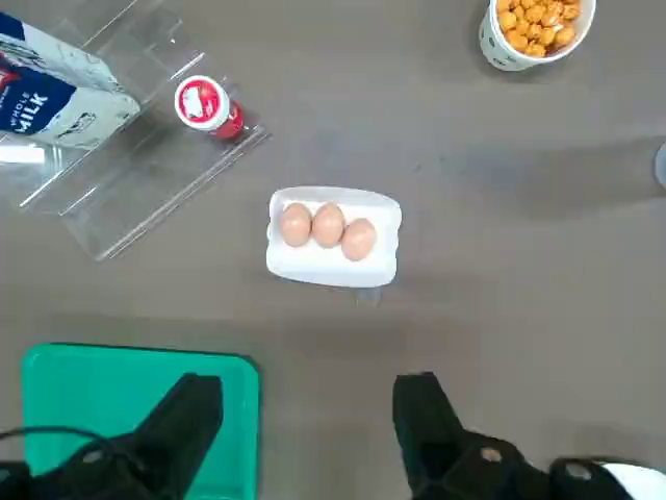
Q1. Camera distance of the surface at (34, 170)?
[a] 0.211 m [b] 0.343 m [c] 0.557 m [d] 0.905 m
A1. [c]

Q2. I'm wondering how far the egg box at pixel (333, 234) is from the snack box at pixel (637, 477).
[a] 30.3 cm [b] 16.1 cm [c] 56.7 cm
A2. [c]

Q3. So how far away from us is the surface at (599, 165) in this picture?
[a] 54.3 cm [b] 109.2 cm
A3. [a]

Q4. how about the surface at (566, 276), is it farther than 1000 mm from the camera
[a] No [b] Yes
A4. [a]

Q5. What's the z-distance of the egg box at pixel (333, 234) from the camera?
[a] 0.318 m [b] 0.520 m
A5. [b]

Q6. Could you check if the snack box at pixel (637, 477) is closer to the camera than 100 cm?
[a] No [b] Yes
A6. [b]

